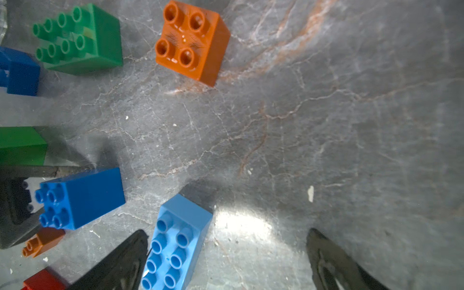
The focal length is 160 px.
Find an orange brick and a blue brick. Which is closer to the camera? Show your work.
Orange brick: pixel (191, 46), depth ≈ 8.8 cm
Blue brick: pixel (78, 197), depth ≈ 11.2 cm
Comparison: 8.8 < 11.2
Closer to the camera: orange brick
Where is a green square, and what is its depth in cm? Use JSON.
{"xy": [79, 38], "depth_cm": 10.9}
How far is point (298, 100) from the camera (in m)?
0.09
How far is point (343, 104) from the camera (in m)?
0.08
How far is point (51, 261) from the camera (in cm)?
20.3
